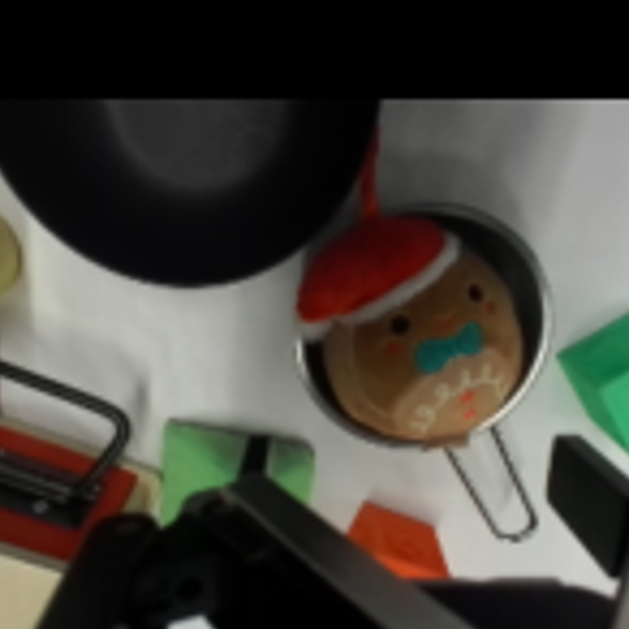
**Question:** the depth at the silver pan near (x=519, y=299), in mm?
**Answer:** Approx. 280 millimeters

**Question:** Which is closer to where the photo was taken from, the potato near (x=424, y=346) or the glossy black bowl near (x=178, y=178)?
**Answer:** The potato

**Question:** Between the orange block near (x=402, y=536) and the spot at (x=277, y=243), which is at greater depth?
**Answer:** The orange block near (x=402, y=536)

